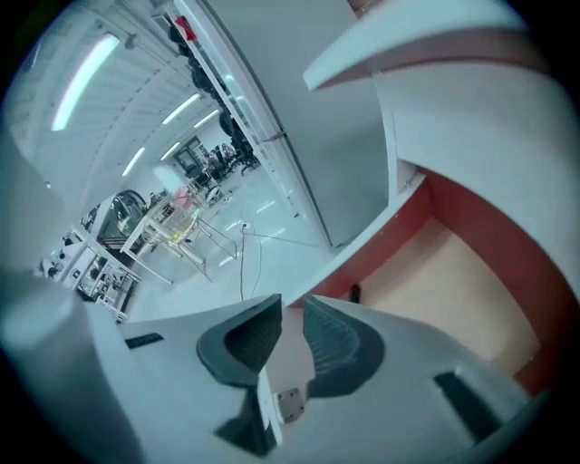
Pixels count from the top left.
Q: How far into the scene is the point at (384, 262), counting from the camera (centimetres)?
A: I'd say 20.4cm.
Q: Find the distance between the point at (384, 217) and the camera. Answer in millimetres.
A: That's 145mm.
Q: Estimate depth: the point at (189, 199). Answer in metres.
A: The depth is 3.420m.
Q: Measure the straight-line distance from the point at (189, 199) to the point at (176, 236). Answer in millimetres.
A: Best guess: 3296mm.
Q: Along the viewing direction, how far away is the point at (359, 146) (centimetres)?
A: The depth is 48.0cm.
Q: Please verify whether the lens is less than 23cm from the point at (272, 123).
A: No.
